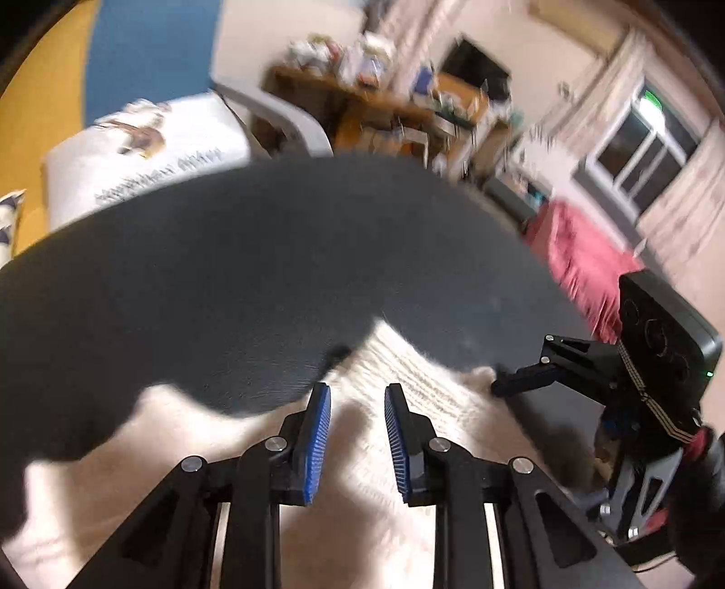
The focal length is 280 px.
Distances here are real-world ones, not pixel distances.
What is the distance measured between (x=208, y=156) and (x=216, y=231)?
389 millimetres

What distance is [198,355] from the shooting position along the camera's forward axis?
0.481 ft

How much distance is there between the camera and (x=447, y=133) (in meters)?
1.272

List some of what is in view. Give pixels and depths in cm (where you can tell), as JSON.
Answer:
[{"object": "cluttered wooden desk", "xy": [386, 109], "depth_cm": 80.4}, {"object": "table", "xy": [227, 281], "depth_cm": 18.6}, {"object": "red bed cover", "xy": [585, 258], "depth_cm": 73.3}, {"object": "sweater", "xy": [431, 399]}]

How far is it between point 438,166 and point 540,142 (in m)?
1.382

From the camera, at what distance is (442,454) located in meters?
0.066

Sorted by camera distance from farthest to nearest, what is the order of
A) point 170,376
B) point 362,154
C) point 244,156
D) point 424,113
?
point 424,113 → point 244,156 → point 362,154 → point 170,376

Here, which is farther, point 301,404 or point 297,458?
point 301,404

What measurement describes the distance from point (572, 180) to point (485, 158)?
33.06 inches

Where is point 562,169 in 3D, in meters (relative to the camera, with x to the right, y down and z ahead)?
(1.771, -1.148, 1.826)

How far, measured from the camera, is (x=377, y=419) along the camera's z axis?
0.480 ft

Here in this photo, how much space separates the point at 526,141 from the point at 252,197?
8.634 feet

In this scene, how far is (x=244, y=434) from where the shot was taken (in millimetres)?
122

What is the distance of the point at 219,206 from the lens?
230 mm

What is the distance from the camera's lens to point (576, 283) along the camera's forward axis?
2.116ft

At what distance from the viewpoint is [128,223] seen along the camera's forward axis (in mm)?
179

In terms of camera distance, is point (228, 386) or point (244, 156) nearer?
point (228, 386)

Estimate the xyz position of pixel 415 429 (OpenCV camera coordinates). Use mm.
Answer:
(17, 43, 80)
